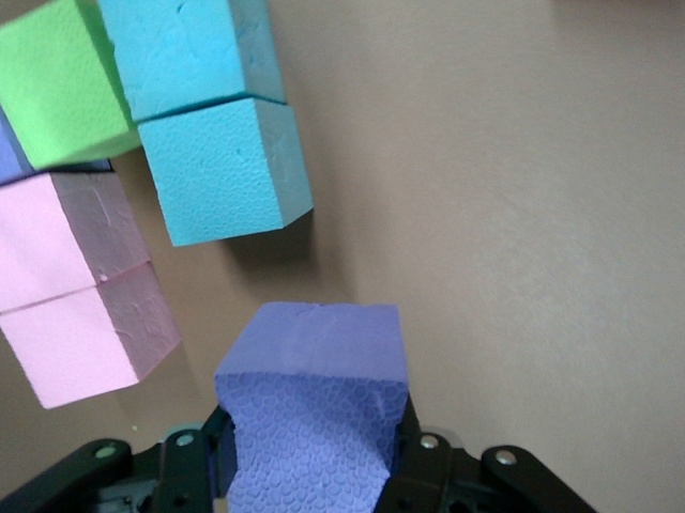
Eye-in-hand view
Q: Which is further into the scene, the surface at (122, 63) or the purple block at (314, 413)? Return JSON.
A: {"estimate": "surface at (122, 63)"}
Q: How far apart, point to point, are the purple block at (314, 413) and the surface at (497, 286), in mm? Return JSON.
A: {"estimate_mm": 156}
Q: What's the straight distance from the surface at (642, 338) over to the surface at (412, 323), in mm? Return JSON.
A: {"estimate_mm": 133}
Q: What's the z-distance of the surface at (412, 323) from the camera, in mm? Return JSON.
A: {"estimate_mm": 259}
Q: Tell me the distance from the camera to the surface at (642, 338). [mm] Return JSON.
A: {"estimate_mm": 240}
Q: does the surface at (598, 52) sit further than 90 millimetres away from the lens
Return JSON.
A: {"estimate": true}
Q: What's the length of the vector from the surface at (122, 63) to the surface at (332, 200), in mm? Return JSON.
A: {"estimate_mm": 123}
